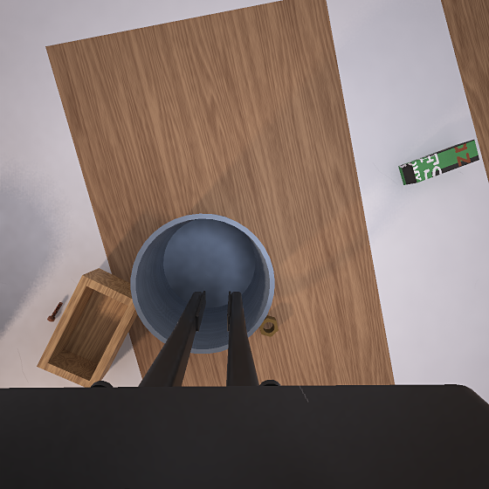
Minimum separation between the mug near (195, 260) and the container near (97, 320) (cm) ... 1.7
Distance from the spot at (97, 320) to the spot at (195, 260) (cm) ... 9.9
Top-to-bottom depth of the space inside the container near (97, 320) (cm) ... 2.4
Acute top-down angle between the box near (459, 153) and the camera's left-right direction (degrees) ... 20
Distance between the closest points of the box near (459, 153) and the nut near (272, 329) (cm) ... 17.0
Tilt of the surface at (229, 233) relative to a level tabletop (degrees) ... 0
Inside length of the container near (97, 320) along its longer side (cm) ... 6.9
